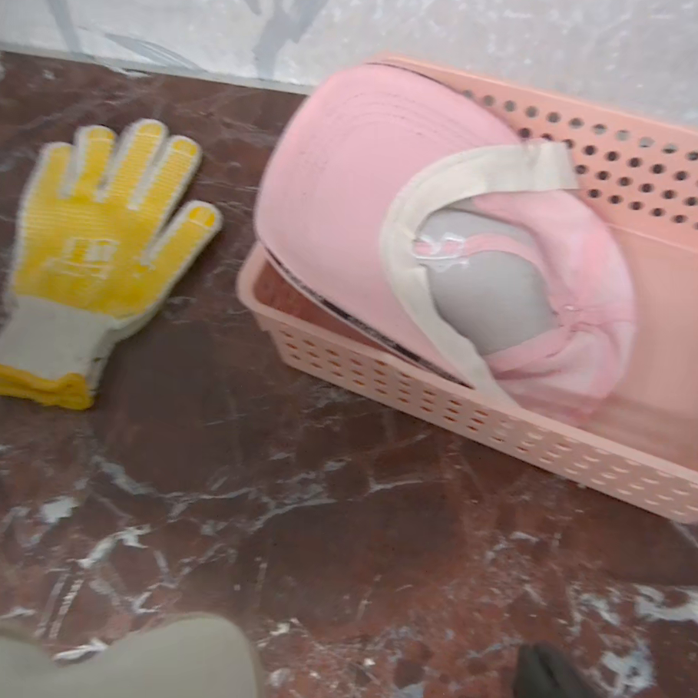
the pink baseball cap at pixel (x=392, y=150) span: 248 millimetres
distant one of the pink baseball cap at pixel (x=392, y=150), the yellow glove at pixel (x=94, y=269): the yellow glove
